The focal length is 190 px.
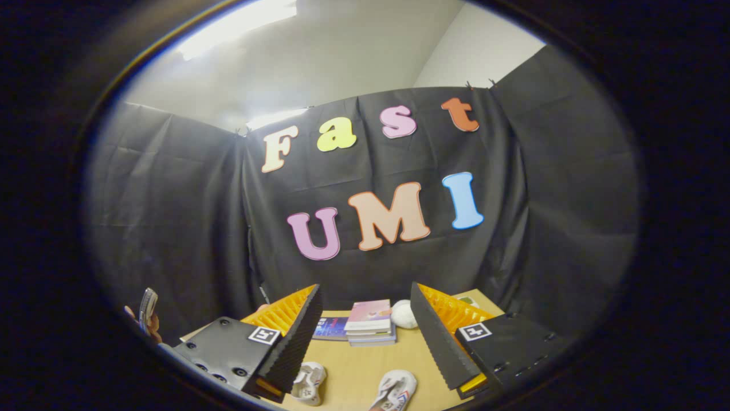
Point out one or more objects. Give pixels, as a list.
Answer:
- tabletop (365, 360)

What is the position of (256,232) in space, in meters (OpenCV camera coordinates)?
(-0.688, 0.189, 1.048)

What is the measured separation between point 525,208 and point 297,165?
138.8cm

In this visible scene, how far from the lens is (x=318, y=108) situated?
1.121 meters

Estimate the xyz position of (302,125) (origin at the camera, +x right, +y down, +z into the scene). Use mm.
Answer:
(-420, -618, 1117)

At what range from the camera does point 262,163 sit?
44.45 inches

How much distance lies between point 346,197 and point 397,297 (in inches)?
27.01

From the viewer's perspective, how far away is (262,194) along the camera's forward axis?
1086 mm

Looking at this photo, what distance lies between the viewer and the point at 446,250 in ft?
2.870

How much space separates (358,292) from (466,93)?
5.378 feet

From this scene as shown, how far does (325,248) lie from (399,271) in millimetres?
428

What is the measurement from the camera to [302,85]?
171.6cm

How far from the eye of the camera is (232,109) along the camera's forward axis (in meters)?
1.598

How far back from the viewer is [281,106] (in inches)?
77.17

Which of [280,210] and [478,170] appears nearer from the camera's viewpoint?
[478,170]

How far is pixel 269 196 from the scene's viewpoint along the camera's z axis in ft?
3.575

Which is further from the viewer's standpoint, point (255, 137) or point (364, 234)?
point (255, 137)
